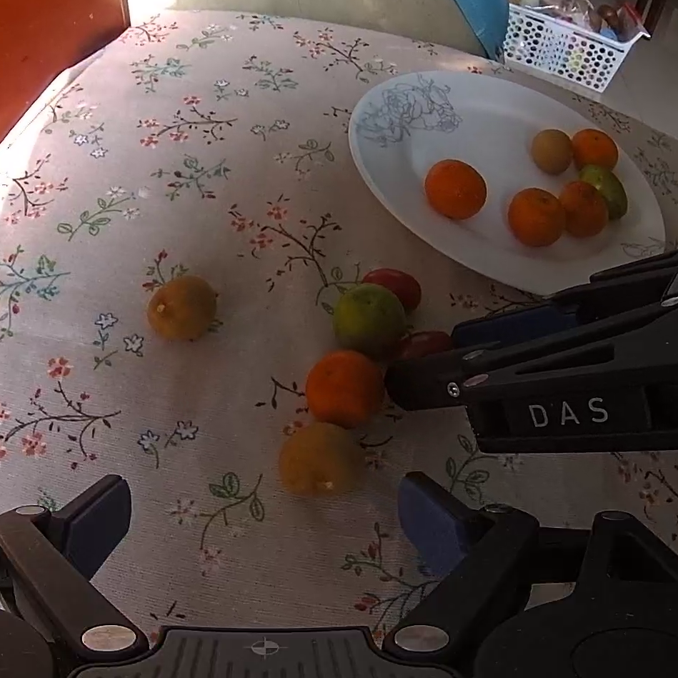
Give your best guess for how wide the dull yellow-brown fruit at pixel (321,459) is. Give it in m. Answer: 0.028 m.
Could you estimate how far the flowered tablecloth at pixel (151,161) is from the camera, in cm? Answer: 28.9 cm.
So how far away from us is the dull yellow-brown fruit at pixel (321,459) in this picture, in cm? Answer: 17.4 cm.
